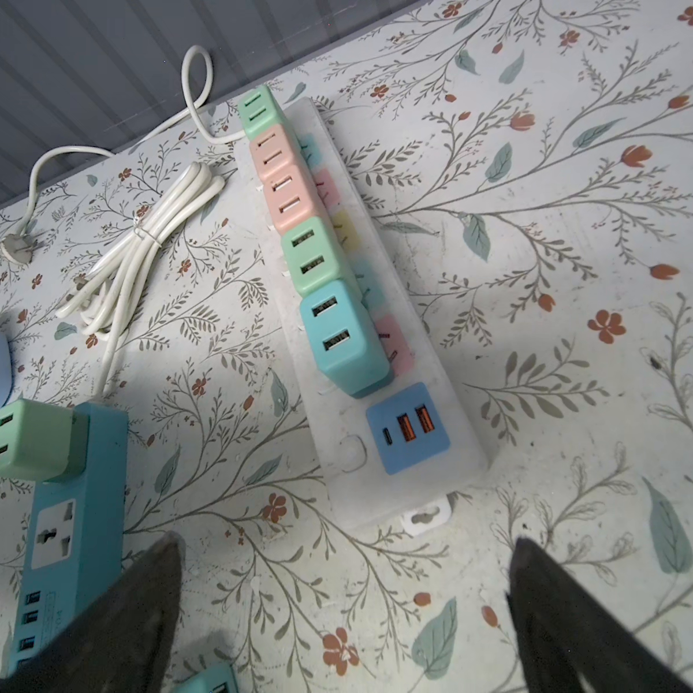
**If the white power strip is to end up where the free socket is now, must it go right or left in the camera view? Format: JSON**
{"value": "left"}

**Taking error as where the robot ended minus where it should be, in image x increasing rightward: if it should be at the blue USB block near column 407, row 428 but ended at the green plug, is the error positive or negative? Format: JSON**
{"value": "negative"}

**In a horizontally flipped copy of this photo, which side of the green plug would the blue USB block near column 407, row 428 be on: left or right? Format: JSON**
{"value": "left"}

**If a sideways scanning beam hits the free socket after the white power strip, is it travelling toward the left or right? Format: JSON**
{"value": "left"}

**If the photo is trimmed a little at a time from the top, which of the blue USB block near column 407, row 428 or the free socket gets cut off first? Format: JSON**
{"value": "the blue USB block"}

